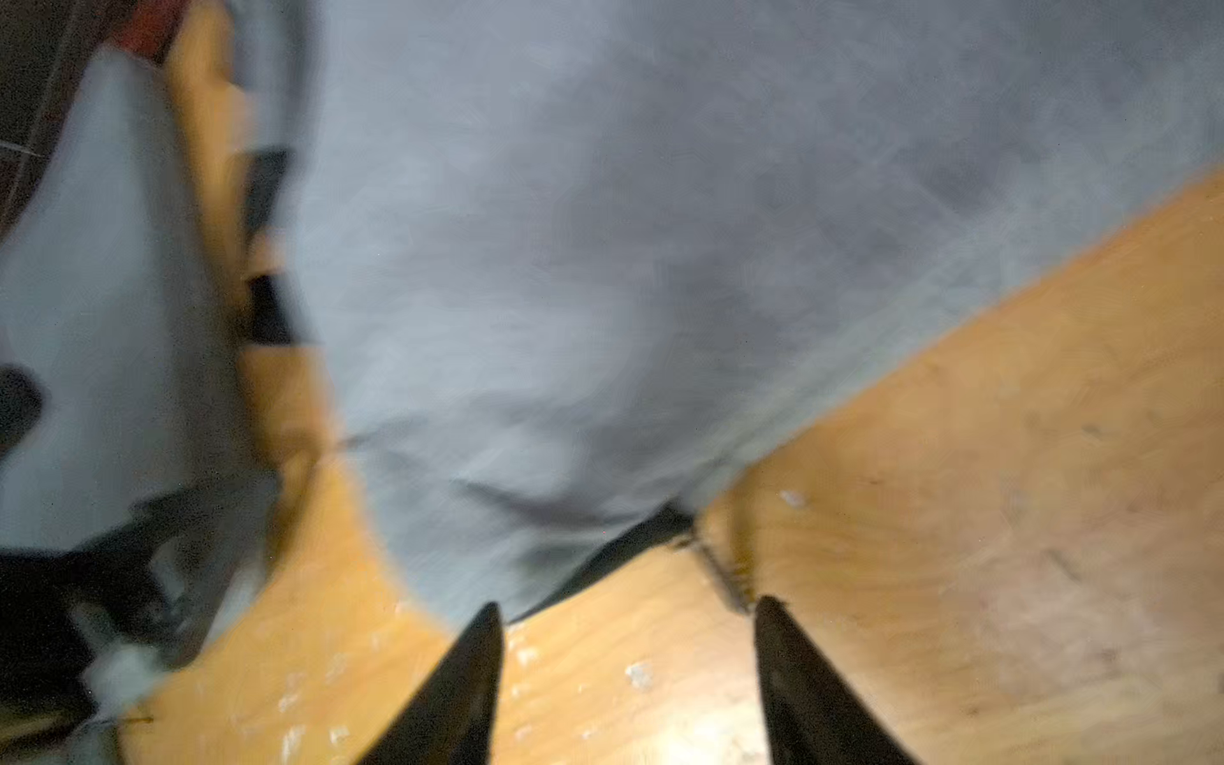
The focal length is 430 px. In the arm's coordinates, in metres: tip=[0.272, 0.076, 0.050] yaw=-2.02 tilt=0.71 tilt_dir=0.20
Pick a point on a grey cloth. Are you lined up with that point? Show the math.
Grey cloth: pixel (635, 221)
Going straight down, the gripper lands at: (681, 564)
Error right in the picture: about 0.000 m
Error up in the picture: about 0.091 m
Picture right, in the arm's axes = (cos(yaw), sin(yaw)) = (cos(-2.02), sin(-2.02)) = (-0.434, -0.901)
Picture up, in the arm's axes = (-sin(yaw), cos(yaw)) = (0.901, -0.434)
Move = error right * picture right + error up * picture up = 0.000 * (-0.434, -0.901) + 0.091 * (0.901, -0.434) = (0.082, -0.039) m
Target = tip + move = (0.272, 0.076) + (0.082, -0.039) = (0.354, 0.037) m
Length of the move = sqrt(0.082^2 + (-0.039)^2) = 0.091 m
Lined up (within 0.02 m)? 0.091 >= 0.02, so no
